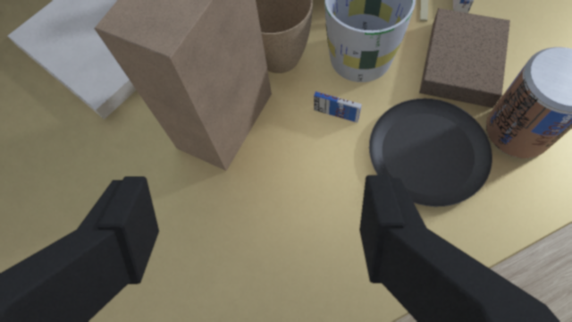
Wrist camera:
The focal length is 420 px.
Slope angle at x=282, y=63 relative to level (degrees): 76 degrees
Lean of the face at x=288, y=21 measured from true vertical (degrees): 15 degrees
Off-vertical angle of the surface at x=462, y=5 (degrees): 0 degrees
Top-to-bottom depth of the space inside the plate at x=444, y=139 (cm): 0.9 cm
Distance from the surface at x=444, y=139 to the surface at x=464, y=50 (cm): 11.4 cm
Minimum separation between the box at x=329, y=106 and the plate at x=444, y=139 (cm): 2.1 cm
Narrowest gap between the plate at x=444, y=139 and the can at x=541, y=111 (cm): 0.5 cm
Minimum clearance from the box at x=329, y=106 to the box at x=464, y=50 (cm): 8.3 cm
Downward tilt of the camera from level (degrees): 66 degrees
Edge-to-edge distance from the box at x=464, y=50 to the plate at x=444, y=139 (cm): 1.1 cm
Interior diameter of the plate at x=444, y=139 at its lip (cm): 13.5 cm
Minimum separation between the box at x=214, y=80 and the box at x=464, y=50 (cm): 18.4 cm
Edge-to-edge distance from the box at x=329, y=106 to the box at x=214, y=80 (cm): 5.8 cm
